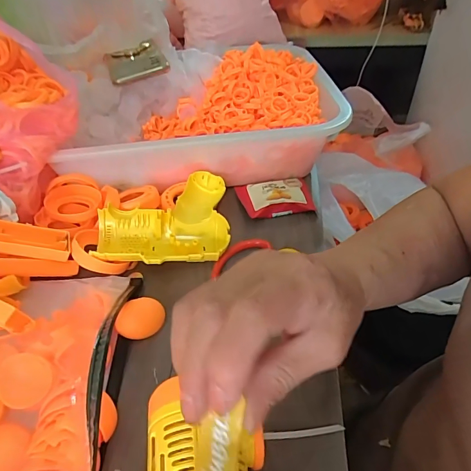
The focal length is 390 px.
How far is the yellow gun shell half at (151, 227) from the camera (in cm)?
41.3
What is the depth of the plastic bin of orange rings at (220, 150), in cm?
50.0
